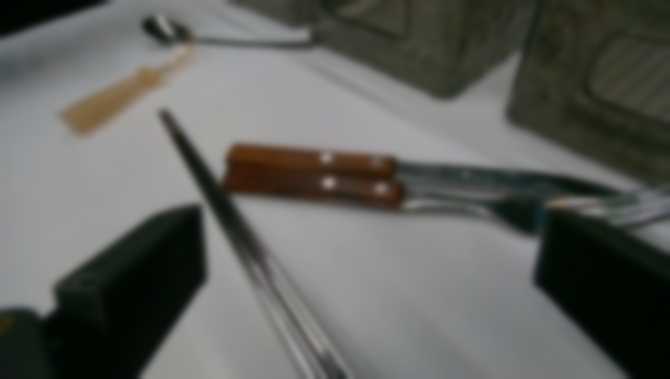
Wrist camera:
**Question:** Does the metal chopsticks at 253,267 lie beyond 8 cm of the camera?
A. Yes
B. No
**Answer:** A. Yes

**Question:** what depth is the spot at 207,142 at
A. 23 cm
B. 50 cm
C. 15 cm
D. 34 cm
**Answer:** A. 23 cm

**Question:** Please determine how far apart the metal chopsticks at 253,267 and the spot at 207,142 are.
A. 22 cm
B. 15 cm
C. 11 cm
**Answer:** C. 11 cm

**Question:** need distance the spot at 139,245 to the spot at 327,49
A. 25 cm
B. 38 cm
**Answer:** A. 25 cm

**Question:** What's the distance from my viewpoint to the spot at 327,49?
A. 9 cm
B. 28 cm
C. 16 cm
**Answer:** B. 28 cm

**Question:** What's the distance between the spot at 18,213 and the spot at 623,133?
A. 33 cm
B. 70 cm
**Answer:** A. 33 cm

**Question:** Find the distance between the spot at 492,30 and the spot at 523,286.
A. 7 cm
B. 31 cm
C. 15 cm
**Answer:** C. 15 cm

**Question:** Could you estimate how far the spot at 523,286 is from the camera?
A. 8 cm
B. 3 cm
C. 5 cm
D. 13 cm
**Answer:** D. 13 cm

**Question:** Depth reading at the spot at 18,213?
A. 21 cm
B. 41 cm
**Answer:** A. 21 cm

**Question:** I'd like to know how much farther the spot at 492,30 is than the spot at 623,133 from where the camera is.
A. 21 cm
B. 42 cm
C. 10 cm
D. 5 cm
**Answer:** D. 5 cm

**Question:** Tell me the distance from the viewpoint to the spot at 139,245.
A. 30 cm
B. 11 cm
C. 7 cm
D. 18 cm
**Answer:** C. 7 cm

